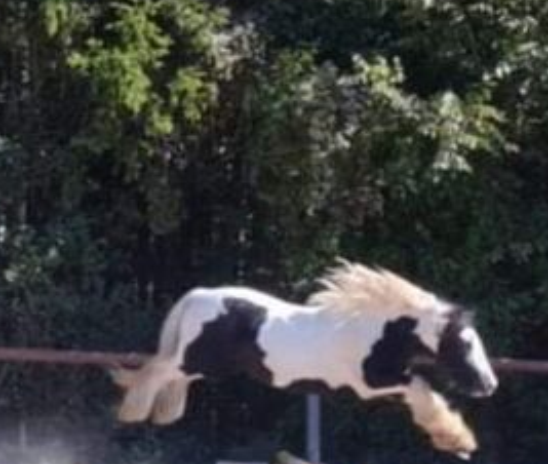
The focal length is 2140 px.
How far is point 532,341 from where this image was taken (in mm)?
16713

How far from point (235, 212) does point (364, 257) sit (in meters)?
1.22

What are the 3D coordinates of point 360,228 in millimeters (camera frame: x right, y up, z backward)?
(658, 24, -16304)

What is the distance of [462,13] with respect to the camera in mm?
15904

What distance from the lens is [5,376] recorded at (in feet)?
55.3

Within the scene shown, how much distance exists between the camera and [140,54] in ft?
52.8

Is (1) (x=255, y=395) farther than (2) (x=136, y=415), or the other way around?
(1) (x=255, y=395)

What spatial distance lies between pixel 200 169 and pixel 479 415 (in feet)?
9.62

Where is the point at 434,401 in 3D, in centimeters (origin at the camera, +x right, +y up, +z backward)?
(102, -108, -1359)

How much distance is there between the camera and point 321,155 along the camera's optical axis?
15.7 meters

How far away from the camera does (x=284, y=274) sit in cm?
1657

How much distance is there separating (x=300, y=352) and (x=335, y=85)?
2.77 metres

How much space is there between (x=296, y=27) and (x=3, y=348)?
337cm

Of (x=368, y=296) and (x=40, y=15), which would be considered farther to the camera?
(x=40, y=15)

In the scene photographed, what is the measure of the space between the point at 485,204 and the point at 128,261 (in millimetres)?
3122

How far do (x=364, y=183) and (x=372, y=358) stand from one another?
8.67 feet

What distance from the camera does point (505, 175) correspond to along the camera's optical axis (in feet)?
53.2

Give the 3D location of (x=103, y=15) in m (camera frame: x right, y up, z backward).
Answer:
(-1.32, 1.68, -16.60)

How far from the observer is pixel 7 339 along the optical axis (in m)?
16.8

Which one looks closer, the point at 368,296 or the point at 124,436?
the point at 368,296

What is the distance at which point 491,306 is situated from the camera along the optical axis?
15997mm
